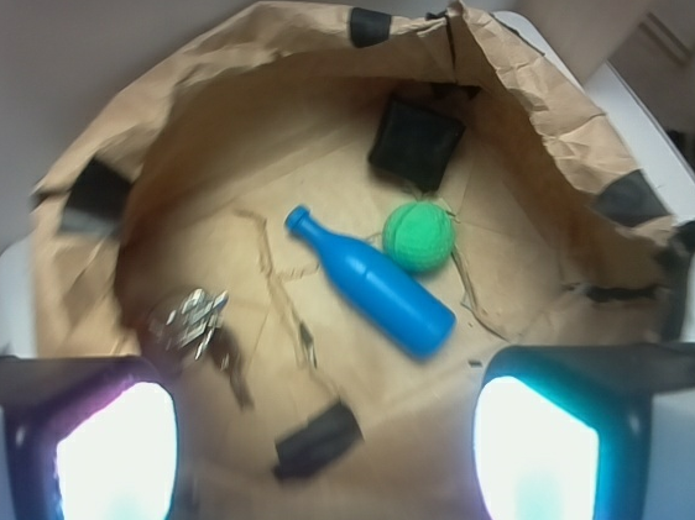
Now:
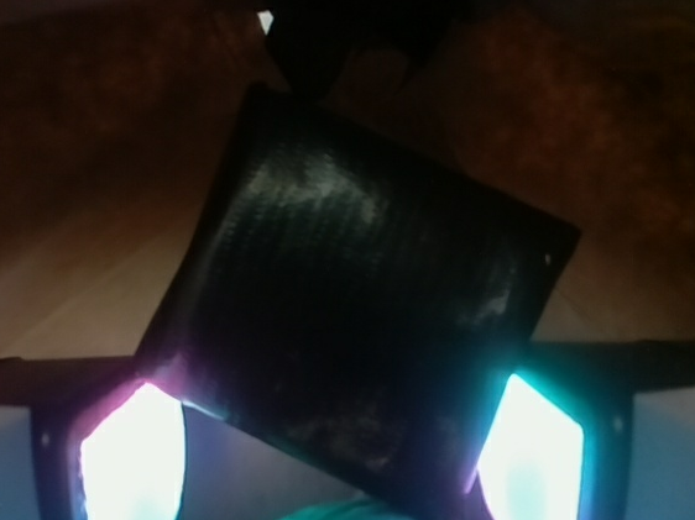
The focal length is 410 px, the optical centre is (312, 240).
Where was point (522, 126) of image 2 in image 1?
[499, 122]
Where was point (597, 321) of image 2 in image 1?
[508, 187]
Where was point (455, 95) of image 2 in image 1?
[482, 108]
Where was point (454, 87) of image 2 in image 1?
[482, 106]
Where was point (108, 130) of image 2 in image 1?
[376, 95]
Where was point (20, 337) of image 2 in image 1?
[339, 148]
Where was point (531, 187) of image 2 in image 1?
[498, 141]
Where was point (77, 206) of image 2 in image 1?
[362, 115]
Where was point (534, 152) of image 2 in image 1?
[502, 130]
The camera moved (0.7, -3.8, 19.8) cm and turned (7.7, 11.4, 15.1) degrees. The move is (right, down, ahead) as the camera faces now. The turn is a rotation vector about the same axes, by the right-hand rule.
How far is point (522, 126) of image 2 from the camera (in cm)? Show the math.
In image 1: (499, 122)
Lens distortion: small
Without the rotation = (499, 122) rotated by (-7.7, -11.4, -15.1) degrees = (378, 154)
Disparity in x = 378 - 522 = -144 px
Pixels from centre = 378 - 312 = 66 px
Depth = (focal length × move right - pixels from centre × move ahead) / disparity = (410 × 0.7 - 66 × 19.8) / (-144) = (287 - 1306.8) / (-144) = -1019.8 / (-144) = 7.1 cm
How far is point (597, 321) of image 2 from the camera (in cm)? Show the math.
In image 1: (508, 187)
Lens distortion: too large to triangulate
Depth by eye ≈ 7.7 cm
